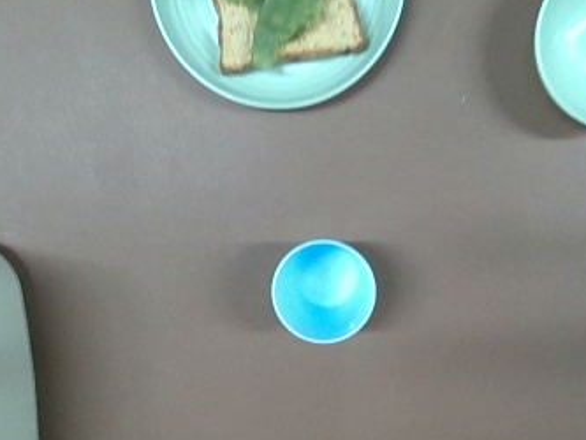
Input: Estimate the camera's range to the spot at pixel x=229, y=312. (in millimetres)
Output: That's 591 mm.
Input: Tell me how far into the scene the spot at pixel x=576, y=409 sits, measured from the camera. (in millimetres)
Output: Depth: 570 mm.
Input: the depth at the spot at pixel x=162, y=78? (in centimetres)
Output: Approximately 58.1 cm.
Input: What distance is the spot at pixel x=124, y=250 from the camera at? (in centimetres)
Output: About 59.4 cm.
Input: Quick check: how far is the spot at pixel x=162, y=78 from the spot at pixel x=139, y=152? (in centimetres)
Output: roughly 6.3 cm
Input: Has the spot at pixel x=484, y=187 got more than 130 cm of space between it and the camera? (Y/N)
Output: N.
